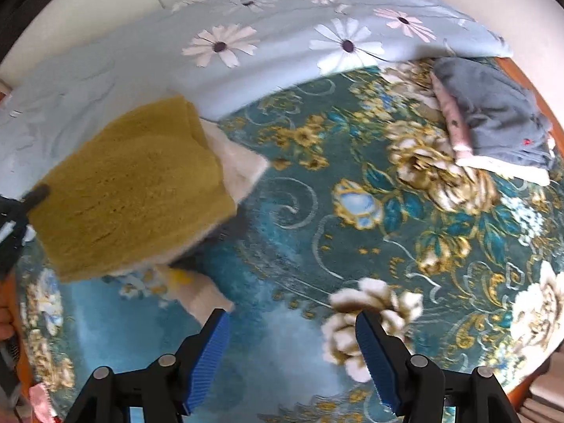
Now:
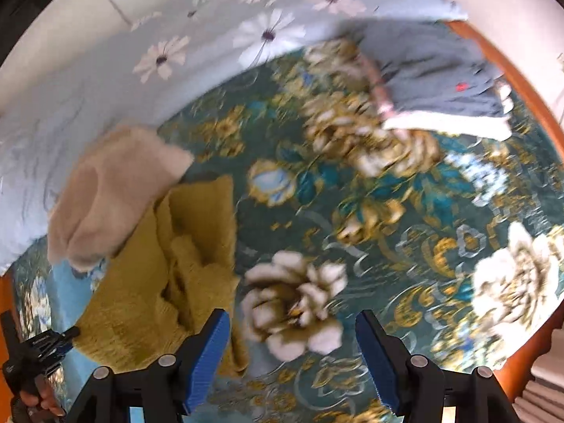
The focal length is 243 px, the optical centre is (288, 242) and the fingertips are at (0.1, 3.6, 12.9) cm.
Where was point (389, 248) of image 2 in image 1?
[459, 279]
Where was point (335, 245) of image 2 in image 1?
[417, 275]
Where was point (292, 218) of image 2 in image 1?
[379, 244]
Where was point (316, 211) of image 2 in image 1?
[401, 240]
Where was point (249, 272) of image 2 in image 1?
[334, 296]
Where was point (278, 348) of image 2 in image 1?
[355, 370]
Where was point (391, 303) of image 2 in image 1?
[454, 328]
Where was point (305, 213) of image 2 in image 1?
[391, 240]
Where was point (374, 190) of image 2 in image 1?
[449, 225]
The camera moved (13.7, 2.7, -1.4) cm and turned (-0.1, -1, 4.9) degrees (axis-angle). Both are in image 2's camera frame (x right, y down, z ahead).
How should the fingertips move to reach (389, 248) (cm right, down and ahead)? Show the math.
Match in image 1: (459, 279)
Lens distortion: too large to triangulate
Depth ≈ 32.2 cm
Right of the camera ≈ 14.3 cm
Down from the camera ≈ 0.8 cm
From the fingertips = (right, down, depth) - fingertips = (14.3, 0.8, 32.2) - (0.1, 3.6, 12.9) = (14.2, -2.8, 19.3) cm
If I closed now, would that point be between the fingertips? no
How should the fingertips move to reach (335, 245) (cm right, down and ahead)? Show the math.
Match in image 1: (417, 275)
Lens distortion: too large to triangulate
Depth ≈ 34.0 cm
Right of the camera = (x - centre x) × depth / focal length = (335 - 288) × 34.0 / 243 = 6.6 cm
Down from the camera = (y - centre y) × depth / focal length = (245 - 242) × 34.0 / 243 = 0.4 cm
From the fingertips = (right, down, depth) - fingertips = (6.6, 0.4, 34.0) - (0.1, 3.6, 12.9) = (6.5, -3.2, 21.1) cm
If I closed now, would that point be between the fingertips? no
